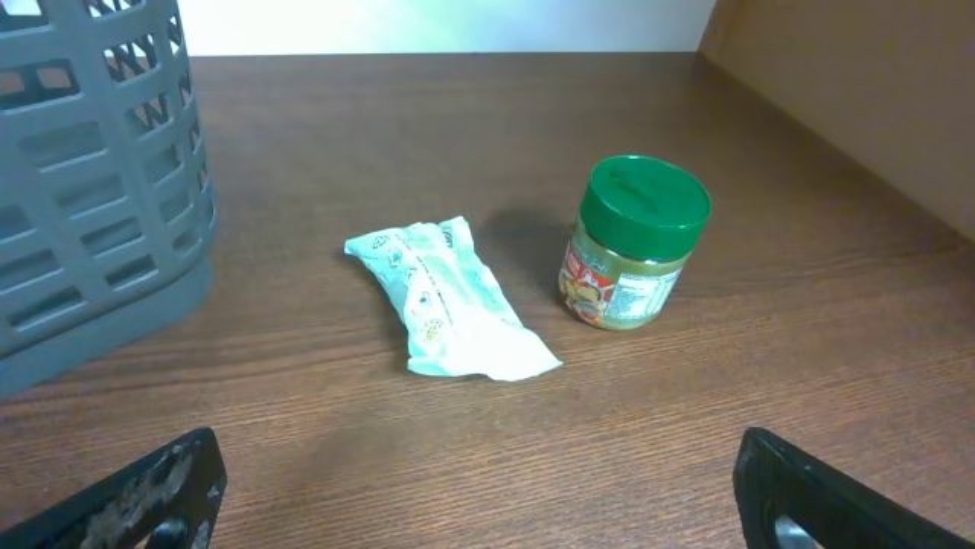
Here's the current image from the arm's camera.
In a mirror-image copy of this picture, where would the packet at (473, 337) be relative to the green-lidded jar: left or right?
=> right
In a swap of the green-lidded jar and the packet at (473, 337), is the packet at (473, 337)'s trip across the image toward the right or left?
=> right
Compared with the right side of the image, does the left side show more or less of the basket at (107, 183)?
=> more
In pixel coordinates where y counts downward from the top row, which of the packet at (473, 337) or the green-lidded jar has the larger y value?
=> the packet
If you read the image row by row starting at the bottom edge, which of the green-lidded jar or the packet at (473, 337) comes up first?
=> the packet
